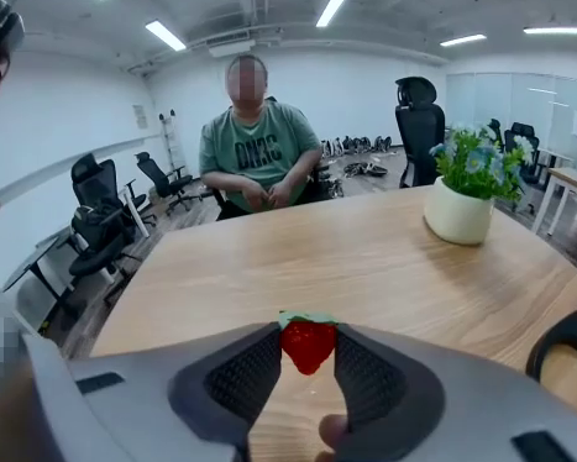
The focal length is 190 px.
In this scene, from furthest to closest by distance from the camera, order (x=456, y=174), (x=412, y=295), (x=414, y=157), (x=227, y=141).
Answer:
1. (x=414, y=157)
2. (x=227, y=141)
3. (x=456, y=174)
4. (x=412, y=295)

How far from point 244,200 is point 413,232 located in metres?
0.786

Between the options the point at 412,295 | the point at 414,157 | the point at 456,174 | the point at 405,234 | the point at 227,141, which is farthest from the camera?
the point at 414,157

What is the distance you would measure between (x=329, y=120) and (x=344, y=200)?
4.787m

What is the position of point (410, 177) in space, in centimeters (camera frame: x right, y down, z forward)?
(80.4, -36.6, 105.2)

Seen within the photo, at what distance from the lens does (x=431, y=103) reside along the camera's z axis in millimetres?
678

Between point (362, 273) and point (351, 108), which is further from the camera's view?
point (351, 108)

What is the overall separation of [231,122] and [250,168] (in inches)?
9.56

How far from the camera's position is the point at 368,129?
4.326 meters

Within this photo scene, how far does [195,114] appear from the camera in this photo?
3.938m

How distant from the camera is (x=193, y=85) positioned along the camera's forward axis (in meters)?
3.622

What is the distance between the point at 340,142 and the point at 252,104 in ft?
14.264

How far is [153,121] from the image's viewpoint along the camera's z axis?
12.299 ft

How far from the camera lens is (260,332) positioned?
0.285 ft

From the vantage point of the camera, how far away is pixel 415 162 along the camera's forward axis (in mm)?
970

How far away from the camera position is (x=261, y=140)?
83.3cm

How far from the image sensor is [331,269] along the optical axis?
0.254 metres

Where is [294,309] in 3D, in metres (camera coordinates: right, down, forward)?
(0.006, 0.094, 0.213)

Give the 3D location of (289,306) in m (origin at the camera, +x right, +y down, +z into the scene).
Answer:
(0.000, 0.093, 0.217)

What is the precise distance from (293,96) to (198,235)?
482.7cm

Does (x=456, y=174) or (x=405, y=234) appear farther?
(x=405, y=234)

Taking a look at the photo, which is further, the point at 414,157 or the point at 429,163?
the point at 414,157

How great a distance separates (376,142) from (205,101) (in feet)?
14.784
